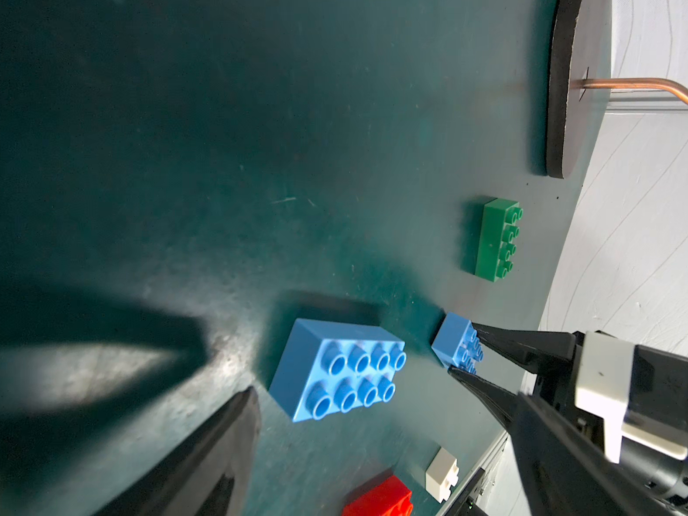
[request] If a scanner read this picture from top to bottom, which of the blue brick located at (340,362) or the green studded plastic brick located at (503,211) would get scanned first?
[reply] the green studded plastic brick
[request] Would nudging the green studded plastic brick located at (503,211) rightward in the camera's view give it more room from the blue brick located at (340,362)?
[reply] yes
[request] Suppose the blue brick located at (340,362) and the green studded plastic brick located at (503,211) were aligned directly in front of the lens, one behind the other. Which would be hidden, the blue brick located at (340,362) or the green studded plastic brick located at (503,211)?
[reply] the green studded plastic brick
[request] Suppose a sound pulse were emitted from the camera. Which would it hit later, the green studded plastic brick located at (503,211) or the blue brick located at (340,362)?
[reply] the green studded plastic brick
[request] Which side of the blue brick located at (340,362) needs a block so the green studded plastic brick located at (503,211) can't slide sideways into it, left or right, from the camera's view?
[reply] right
